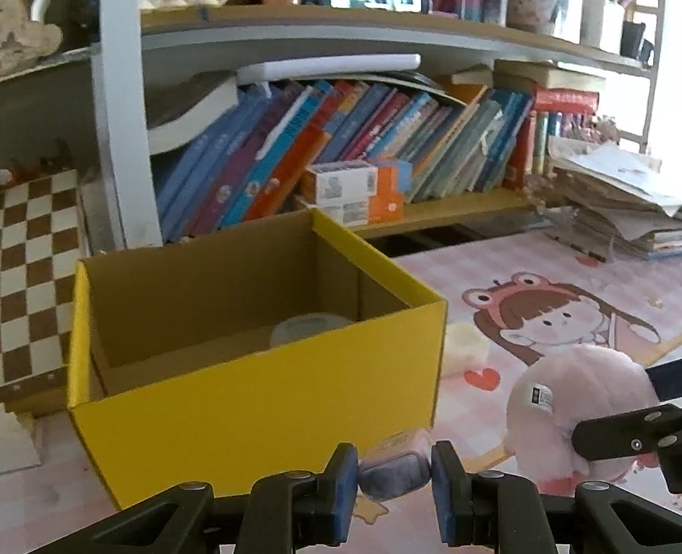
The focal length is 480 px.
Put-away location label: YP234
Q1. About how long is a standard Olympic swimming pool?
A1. A standard Olympic swimming pool is 50 metres long.

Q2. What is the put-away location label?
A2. The put-away location label is YP234.

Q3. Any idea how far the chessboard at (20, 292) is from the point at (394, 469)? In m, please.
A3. approx 0.425 m

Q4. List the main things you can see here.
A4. There is an open box, a row of books on a shelf, a checkered board, a stack of papers, a pink plush toy, a patterned table cover and black grippers.

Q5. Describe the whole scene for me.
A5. A yellow cardboard box sits open on a table with a pink checked cover printed with a cartoon girl. Behind it is a shelf full of leaning books, with a pile of papers to the right. In front, a black gripper holds a small item, and another black gripper is next to a fluffy pink toy.

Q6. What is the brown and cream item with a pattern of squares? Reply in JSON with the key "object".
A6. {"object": "chessboard"}

